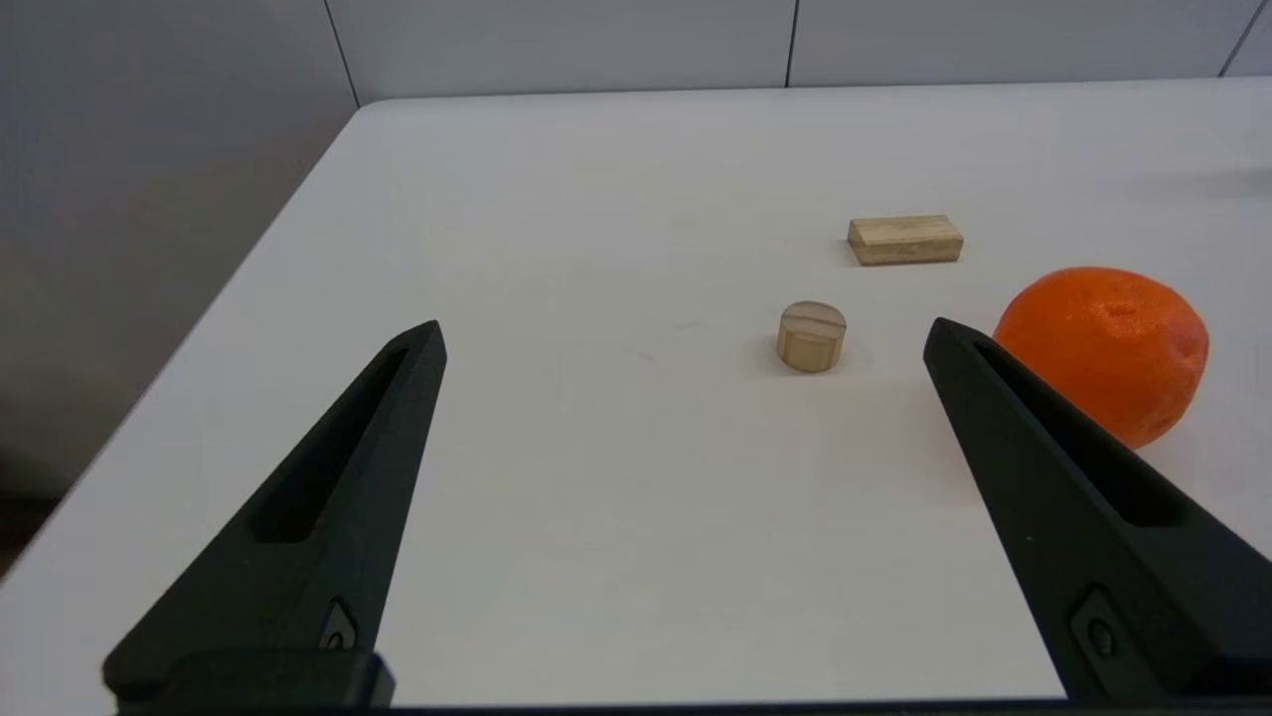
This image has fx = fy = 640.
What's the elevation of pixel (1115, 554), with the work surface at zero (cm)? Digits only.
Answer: 15.5
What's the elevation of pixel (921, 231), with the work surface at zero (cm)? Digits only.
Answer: 1.5
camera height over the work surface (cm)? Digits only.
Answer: 22.2
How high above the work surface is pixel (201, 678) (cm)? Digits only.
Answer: 16.2
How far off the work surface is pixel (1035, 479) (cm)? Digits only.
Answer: 14.9
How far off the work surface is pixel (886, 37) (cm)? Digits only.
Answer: 4.0
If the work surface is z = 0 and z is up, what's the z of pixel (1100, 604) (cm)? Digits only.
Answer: 14.9
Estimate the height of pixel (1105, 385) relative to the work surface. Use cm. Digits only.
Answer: 5.2
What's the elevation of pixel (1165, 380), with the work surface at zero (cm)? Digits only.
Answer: 5.7
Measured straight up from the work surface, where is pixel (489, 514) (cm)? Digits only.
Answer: 0.0
